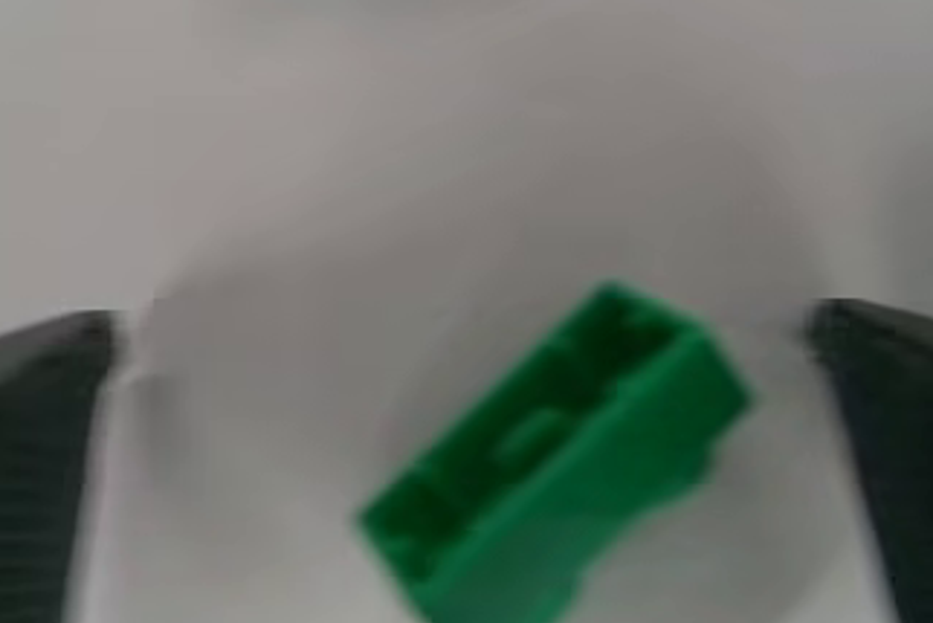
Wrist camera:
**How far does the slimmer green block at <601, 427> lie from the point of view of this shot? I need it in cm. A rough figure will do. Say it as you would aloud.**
nine centimetres

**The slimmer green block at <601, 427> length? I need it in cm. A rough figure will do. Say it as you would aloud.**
three centimetres

